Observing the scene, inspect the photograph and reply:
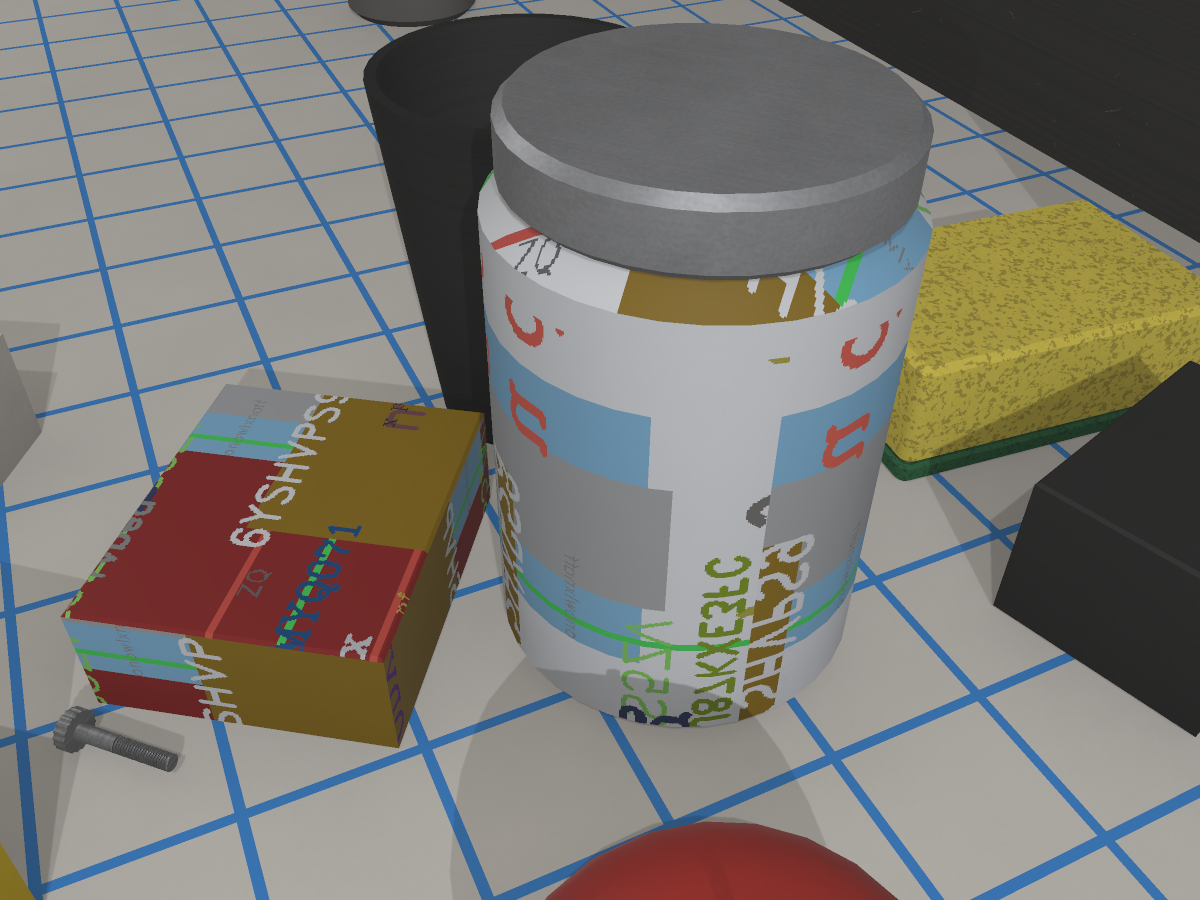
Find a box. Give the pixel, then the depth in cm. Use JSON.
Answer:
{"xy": [289, 566], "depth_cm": 24.6}

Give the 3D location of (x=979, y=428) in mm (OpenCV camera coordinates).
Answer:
(105, -6, 310)

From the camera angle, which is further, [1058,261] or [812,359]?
[1058,261]

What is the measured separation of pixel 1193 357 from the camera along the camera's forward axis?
0.33m

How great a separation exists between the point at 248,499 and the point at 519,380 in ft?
0.30

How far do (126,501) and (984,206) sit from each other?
329 mm

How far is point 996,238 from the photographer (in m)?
0.34

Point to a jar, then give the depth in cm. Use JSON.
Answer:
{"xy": [694, 354], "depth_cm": 18.1}

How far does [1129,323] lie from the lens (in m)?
0.31

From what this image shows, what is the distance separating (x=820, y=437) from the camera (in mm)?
198

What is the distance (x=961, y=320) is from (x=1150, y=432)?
0.06 m

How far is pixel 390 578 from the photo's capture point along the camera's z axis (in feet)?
0.80

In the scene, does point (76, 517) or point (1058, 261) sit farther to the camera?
point (1058, 261)

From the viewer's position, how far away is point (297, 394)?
0.29 metres

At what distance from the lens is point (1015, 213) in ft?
1.16

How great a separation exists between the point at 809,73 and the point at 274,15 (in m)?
0.47

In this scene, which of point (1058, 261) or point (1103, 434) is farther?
point (1058, 261)

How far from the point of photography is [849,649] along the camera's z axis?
0.27 m

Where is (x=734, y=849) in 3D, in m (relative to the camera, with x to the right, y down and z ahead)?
(0.019, 0.057, 0.159)
